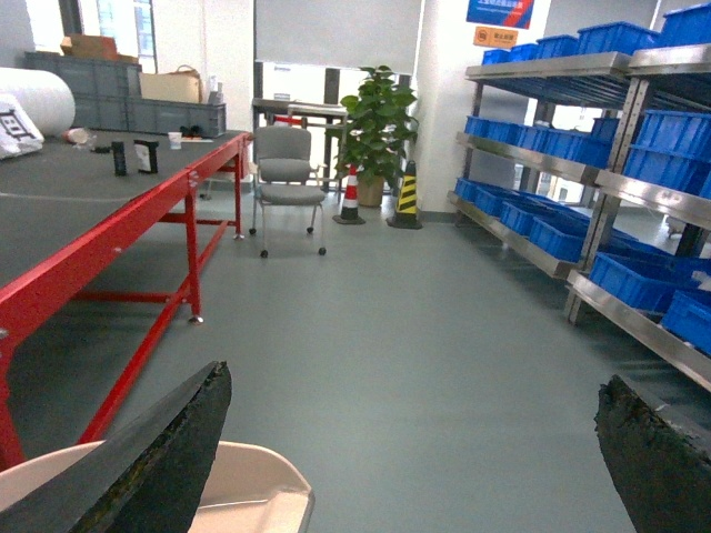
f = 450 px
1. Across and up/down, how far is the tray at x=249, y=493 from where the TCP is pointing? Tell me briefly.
About 75 millimeters left and 168 millimeters down.
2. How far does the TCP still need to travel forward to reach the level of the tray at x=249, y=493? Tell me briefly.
Approx. 82 millimeters.
